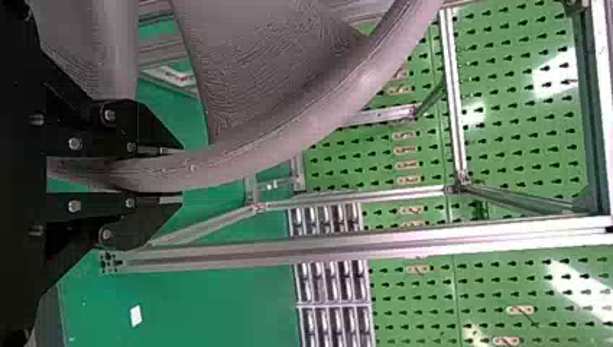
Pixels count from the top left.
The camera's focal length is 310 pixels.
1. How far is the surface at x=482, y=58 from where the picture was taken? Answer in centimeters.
The depth is 97.3 cm.
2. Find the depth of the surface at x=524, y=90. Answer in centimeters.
95.7 cm from the camera.
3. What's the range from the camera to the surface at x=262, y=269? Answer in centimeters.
That's 71.1 cm.
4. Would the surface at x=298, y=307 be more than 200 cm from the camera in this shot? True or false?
False
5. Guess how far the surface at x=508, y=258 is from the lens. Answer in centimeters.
Looks like 99.7 cm.
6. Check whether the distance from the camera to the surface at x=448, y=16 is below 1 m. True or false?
True
